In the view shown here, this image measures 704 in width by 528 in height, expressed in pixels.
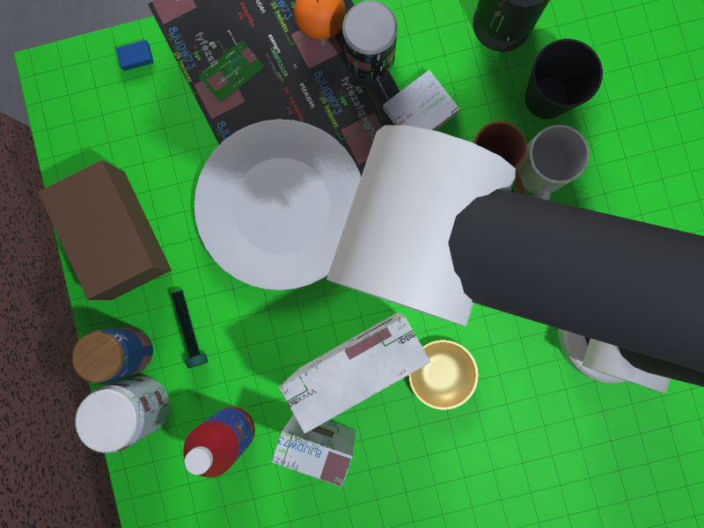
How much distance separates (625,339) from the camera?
15.96 inches

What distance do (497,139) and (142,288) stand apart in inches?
22.14

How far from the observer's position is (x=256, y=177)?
100.5cm

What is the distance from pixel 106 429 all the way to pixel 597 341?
62.8 centimetres

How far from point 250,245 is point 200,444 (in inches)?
12.05

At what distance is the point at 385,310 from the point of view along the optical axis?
3.258 feet

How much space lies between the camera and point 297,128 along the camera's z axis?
992mm

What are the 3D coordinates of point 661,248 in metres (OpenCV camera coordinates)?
(0.178, -0.009, 0.392)

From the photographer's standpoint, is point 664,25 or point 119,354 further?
point 664,25

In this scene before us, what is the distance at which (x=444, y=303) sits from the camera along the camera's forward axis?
0.44 metres

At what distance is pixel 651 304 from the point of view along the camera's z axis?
386 mm

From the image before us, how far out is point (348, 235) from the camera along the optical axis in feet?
1.50

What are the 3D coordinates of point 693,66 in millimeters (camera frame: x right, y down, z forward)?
(502, -291, 1000)

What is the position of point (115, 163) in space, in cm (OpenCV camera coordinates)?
(-35.4, -15.1, 101.7)

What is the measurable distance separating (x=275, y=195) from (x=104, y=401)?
37.0cm

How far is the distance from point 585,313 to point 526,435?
62.0 cm

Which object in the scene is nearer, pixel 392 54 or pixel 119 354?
pixel 119 354

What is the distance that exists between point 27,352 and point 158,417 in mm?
347

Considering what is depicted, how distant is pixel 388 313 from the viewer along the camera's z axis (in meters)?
0.99

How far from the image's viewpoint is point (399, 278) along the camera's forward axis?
42.9 cm
